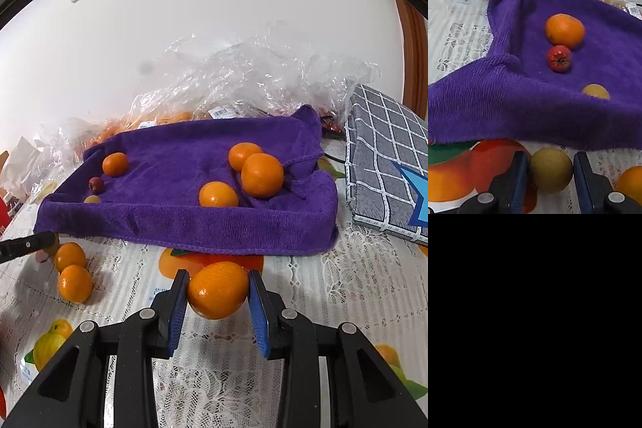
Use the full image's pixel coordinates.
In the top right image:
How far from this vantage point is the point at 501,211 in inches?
2.90

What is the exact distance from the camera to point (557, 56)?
0.18m

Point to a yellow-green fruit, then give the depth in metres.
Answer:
(551, 170), 0.110 metres

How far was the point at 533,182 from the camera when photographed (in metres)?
0.12

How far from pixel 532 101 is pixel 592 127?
0.154ft

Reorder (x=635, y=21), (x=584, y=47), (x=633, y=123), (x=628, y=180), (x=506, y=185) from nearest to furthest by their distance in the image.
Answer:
(x=506, y=185)
(x=628, y=180)
(x=633, y=123)
(x=584, y=47)
(x=635, y=21)

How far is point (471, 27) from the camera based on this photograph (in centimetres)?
20.3

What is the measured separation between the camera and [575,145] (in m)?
0.15

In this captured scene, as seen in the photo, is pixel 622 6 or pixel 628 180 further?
pixel 622 6

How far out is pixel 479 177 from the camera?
11.7cm

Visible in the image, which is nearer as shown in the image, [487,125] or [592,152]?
[487,125]

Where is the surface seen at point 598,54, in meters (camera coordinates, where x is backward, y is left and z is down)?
(-0.234, -0.073, -0.061)

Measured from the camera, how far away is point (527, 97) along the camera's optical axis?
0.12 metres

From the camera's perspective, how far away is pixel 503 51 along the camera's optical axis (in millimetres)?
135

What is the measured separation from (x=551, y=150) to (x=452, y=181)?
0.06m

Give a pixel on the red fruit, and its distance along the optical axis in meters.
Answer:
(559,59), 0.179 meters

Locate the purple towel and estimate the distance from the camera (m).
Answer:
(622, 78), 0.220 m

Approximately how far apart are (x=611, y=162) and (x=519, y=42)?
0.432 feet

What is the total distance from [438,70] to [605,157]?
14.8cm

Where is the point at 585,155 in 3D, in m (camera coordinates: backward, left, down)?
(-0.112, -0.028, 0.027)
